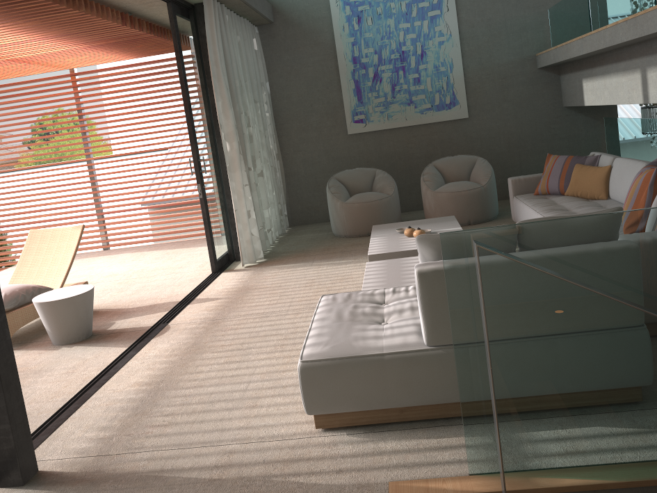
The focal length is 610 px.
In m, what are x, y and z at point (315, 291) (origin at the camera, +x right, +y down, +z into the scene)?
(-0.11, 0.39, 5.47)

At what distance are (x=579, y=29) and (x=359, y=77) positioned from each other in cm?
296

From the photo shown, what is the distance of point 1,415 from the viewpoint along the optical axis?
2882mm

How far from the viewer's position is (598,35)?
18.9 feet

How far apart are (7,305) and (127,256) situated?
3611mm

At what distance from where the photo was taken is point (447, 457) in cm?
265

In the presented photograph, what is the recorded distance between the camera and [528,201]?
600 cm

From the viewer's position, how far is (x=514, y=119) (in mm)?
8486

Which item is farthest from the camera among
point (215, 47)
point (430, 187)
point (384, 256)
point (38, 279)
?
point (430, 187)

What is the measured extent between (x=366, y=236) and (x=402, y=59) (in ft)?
8.84

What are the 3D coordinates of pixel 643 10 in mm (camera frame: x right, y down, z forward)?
(2493, -1860, 4696)

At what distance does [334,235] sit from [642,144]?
3.86 m

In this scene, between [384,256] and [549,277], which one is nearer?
[549,277]

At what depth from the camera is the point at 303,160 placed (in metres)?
8.91

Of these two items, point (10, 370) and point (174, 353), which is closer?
point (10, 370)

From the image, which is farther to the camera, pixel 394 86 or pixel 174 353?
pixel 394 86

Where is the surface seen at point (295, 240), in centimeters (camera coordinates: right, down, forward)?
(-42, -8, 795)

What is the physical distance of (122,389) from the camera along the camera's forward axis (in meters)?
3.90

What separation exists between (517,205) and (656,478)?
13.8 feet

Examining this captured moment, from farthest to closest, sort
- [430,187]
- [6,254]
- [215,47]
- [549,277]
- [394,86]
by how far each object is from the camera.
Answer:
[6,254]
[394,86]
[430,187]
[215,47]
[549,277]

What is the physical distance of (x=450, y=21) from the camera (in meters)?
8.26

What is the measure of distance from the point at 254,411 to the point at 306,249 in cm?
408

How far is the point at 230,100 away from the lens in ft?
21.9
